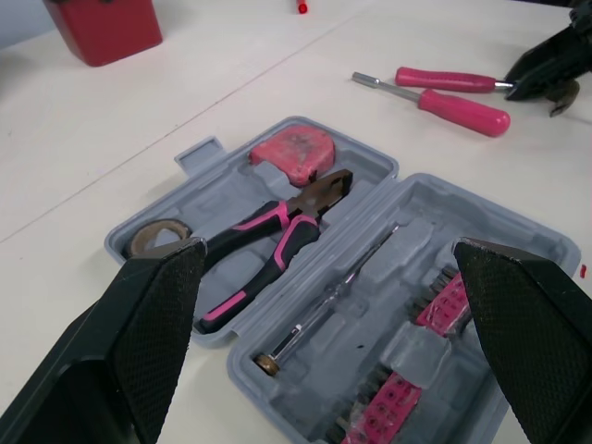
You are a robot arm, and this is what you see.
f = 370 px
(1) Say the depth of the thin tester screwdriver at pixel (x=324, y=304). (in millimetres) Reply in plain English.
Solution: The thin tester screwdriver at pixel (x=324, y=304) appears at a camera distance of 214 millimetres.
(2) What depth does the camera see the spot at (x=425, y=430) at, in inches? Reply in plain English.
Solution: The camera sees the spot at (x=425, y=430) at a depth of 6.8 inches.
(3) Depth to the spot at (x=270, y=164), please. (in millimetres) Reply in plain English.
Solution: The distance from the camera to the spot at (x=270, y=164) is 295 millimetres.
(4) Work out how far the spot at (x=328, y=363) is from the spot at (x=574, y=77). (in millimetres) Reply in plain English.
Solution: Going straight from the spot at (x=328, y=363) to the spot at (x=574, y=77) covers 360 millimetres.
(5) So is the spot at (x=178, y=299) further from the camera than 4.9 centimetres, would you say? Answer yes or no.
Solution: Yes.
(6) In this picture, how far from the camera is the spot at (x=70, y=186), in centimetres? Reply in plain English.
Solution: In this image, the depth of the spot at (x=70, y=186) is roughly 31.6 centimetres.
